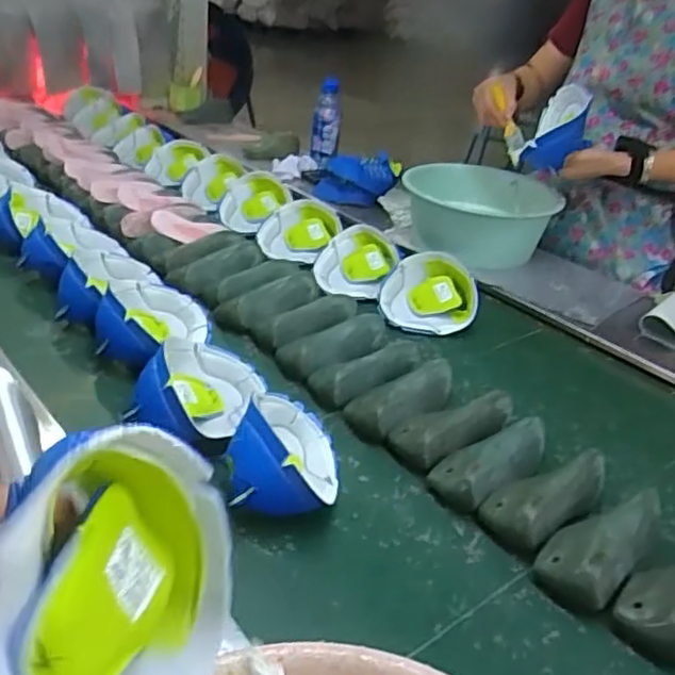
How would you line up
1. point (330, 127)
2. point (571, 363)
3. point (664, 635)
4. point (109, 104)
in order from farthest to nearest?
point (109, 104) > point (330, 127) > point (571, 363) > point (664, 635)

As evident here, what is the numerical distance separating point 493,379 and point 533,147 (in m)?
0.52

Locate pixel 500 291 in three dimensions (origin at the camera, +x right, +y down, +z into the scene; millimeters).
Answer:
(305, -86, 1300)

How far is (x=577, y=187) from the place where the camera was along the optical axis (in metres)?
1.44

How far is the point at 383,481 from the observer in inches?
31.68

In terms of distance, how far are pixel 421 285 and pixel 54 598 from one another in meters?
0.96

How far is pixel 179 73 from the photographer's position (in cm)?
241.2

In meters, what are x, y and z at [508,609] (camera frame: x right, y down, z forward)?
(0.162, 0.259, 0.663)

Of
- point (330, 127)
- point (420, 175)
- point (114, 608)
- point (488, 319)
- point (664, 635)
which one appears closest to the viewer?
point (114, 608)

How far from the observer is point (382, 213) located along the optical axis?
1.60 meters

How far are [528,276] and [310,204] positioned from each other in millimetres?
452

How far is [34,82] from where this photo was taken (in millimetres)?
2051

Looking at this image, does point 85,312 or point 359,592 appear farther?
point 85,312

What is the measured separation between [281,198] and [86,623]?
1.30 meters

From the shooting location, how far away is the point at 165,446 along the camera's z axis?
0.952 ft

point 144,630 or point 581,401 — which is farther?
point 581,401

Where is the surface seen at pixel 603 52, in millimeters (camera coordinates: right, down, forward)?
(514, -551, 1349)

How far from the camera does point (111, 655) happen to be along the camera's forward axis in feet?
0.93

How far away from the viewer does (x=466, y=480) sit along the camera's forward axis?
770 millimetres

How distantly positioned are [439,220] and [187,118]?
3.482 feet

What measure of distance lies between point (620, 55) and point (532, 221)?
35.9cm

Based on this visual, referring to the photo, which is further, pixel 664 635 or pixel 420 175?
pixel 420 175

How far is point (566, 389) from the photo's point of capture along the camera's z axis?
3.428 ft
